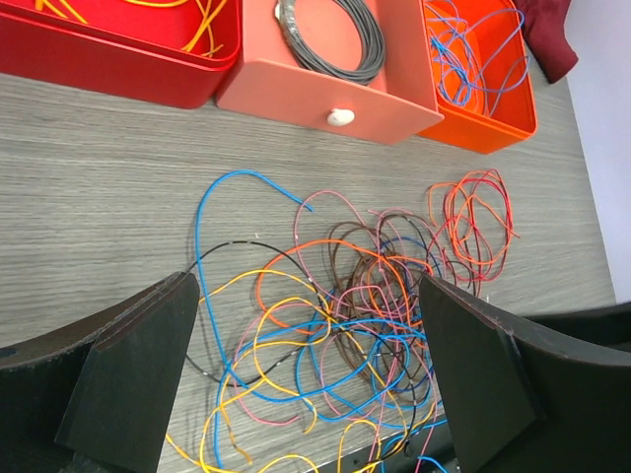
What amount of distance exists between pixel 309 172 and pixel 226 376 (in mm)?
171

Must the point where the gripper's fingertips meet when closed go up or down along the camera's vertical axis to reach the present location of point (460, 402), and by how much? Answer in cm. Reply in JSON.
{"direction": "down", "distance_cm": 2.8}

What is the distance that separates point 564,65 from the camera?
601 millimetres

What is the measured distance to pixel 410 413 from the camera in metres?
0.338

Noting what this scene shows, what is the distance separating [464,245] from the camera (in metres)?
0.425

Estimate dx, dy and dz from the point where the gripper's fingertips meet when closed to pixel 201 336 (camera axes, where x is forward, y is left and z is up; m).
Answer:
(0.103, 0.072, -0.046)

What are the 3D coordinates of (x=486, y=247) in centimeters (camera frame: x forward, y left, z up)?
(44.5, -19.7, -1.1)

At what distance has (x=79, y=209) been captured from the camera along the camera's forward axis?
226mm

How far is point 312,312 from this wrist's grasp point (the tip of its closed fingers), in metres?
0.156

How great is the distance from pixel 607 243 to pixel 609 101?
24.3cm

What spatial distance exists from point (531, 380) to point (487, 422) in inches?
0.98

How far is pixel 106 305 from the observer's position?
0.226 meters

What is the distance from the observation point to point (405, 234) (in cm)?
37.6

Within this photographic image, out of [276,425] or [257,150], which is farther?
[257,150]

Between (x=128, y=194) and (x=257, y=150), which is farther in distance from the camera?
(x=257, y=150)

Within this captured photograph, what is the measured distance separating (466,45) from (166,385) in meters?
0.534

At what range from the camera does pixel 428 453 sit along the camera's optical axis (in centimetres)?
34.9

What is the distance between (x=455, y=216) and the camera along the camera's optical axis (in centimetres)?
41.4

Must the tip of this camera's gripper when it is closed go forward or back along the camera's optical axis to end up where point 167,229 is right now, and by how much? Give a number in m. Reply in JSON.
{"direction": "forward", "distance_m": 0.103}

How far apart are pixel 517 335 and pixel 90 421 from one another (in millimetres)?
92

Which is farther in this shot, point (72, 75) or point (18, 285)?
point (72, 75)

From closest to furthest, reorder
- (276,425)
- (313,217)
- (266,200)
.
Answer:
(276,425)
(266,200)
(313,217)

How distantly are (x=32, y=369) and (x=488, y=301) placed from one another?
17.37 inches

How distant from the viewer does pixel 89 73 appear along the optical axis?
22.5 cm

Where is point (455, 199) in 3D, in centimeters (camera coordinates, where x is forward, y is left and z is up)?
(43.0, -15.5, 4.4)

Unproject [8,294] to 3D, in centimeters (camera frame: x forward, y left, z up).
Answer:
(20.1, 16.2, -2.9)

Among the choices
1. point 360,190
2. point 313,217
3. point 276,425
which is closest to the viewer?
point 276,425
